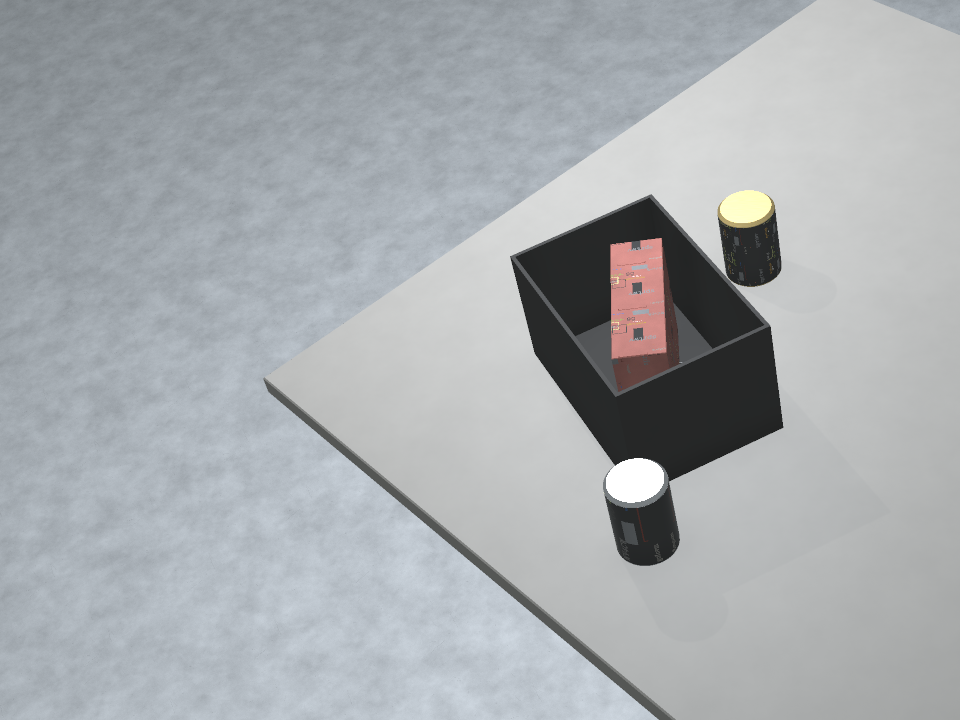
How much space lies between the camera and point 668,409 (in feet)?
6.657

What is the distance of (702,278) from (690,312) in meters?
0.116

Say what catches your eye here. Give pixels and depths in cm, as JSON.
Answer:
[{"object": "can", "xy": [641, 511], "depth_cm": 194.8}]

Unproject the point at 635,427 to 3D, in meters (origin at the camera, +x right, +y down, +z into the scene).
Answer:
(0.179, 0.078, 2.025)

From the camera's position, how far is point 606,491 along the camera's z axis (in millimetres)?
1965

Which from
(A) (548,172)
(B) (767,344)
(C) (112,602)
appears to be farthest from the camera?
(A) (548,172)

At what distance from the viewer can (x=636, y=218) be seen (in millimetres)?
2239

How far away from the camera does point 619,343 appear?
2.052m

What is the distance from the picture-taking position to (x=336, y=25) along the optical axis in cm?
460.6

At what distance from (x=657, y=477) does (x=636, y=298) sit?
0.814 ft

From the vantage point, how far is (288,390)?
2361mm

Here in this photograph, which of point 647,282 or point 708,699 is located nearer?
point 708,699

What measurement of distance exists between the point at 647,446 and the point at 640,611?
0.199 meters

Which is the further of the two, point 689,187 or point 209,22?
point 209,22

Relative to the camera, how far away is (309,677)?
3061 mm

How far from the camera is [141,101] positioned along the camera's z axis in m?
4.533

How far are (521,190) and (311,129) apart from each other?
637mm

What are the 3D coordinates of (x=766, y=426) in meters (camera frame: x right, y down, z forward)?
(0.345, 0.080, 2.115)
